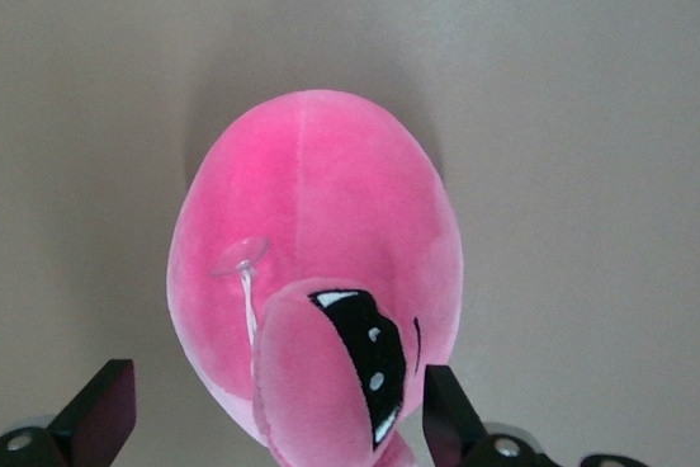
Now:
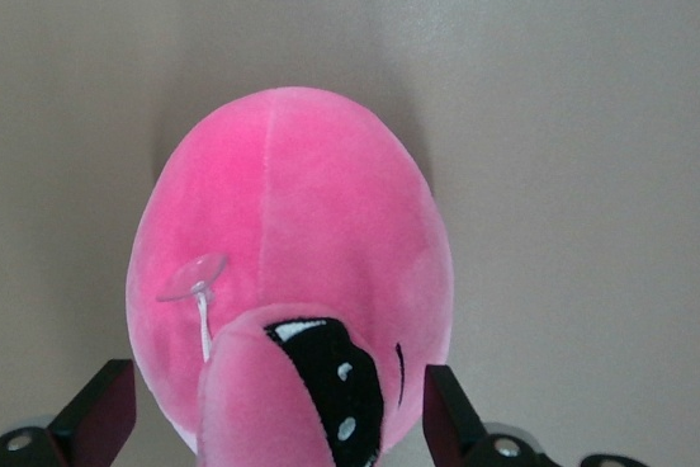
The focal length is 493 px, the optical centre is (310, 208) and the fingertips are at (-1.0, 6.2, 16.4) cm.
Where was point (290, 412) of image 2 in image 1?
[332, 363]
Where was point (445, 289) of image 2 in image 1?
[456, 272]
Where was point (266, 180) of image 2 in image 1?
[300, 173]
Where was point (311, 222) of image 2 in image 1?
[340, 210]
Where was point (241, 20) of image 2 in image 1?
[269, 28]
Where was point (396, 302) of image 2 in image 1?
[414, 281]
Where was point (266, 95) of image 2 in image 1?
[296, 97]
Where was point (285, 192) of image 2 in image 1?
[317, 183]
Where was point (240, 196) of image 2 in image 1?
[277, 186]
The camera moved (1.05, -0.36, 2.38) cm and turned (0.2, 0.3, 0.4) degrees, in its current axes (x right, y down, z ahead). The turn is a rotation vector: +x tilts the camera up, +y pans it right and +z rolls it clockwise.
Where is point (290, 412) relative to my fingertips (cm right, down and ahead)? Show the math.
Same point in image 1: (332, 363)
Lens distortion: small
Corrected for the turn = (332, 363) rotated by (-0.2, -0.3, -0.4) degrees = (331, 365)
Shift in y = 365 - 412 = -47 px
Pixels from centre = 365 - 208 = 157 px
Depth = (focal length * move down - pixels from centre * move ahead) / shift = (493 * (-0.36) - 157 * 2.38) / (-47) = (-177.48 - 373.66) / (-47) = -551.14 / (-47) = 11.7 cm
Right of the camera = (x - centre x) * depth / focal length = (290 - 310) * 11.7 / 493 = -0.5 cm
Down from the camera = (y - centre y) * depth / focal length = (412 - 208) * 11.7 / 493 = 4.8 cm
Offset = (right, down, depth) - fingertips = (-0.5, 4.8, 11.7) - (-1.0, 6.2, 16.4) = (0.5, -1.4, -4.7) cm
Between the fingers? maybe
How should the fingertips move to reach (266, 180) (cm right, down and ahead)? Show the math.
Same point in image 1: (300, 173)
Lens distortion: small
Corrected for the turn = (300, 173) rotated by (-0.2, -0.3, -0.4) degrees = (297, 175)
Shift in x = 297 - 266 = 31 px
Pixels from centre = 297 - 310 = -13 px
Depth = (focal length * move right - pixels from centre * move ahead) / shift = (493 * 1.05 - (-13) * 2.38) / 31 = (517.65 - (-30.94)) / 31 = 548.59 / 31 = 17.7 cm
Right of the camera = (x - centre x) * depth / focal length = (266 - 310) * 17.7 / 493 = -1.6 cm
Down from the camera = (y - centre y) * depth / focal length = (180 - 208) * 17.7 / 493 = -1.0 cm
Offset = (right, down, depth) - fingertips = (-1.6, -1.0, 17.7) - (-1.0, 6.2, 16.4) = (-0.6, -7.2, 1.3) cm
Between the fingers? no
